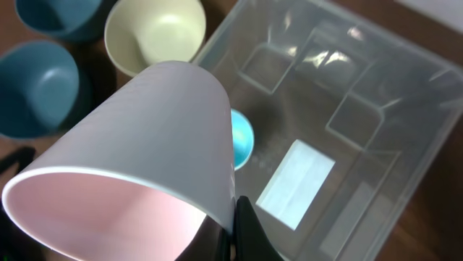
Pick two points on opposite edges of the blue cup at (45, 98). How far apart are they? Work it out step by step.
Real size ≈ 16.0 cm
Edge pixels: (45, 41), (45, 134)
Size in the image = 134 - 41 = 93 px
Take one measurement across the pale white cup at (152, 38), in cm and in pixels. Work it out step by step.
Real size ≈ 16.1 cm
Edge pixels: (105, 38), (203, 38)
Size in the image = 203 - 105 = 98 px
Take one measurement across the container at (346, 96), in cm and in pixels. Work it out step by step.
Real size ≈ 27.3 cm
Edge pixels: (197, 57), (415, 189)
Size in the image = sqrt((415 - 197)^2 + (189 - 57)^2) = 255 px
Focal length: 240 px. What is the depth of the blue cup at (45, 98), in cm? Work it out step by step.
Distance = focal length * real size / size in the image = 240 * 16.0 / 93 = 41.3 cm
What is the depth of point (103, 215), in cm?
11.9
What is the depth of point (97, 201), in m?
0.12
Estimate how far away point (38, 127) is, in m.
0.42
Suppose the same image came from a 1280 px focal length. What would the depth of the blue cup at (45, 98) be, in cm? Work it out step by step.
Distance = focal length * real size / size in the image = 1280 * 16.0 / 93 = 220.2 cm
